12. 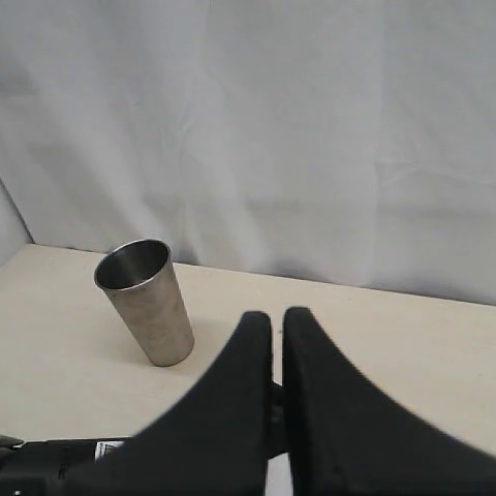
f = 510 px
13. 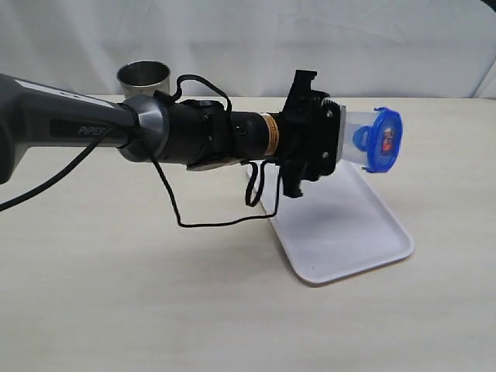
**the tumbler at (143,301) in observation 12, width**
7.8 centimeters

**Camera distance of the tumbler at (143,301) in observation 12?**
57.3 centimeters

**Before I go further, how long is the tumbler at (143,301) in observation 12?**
16.1 centimeters

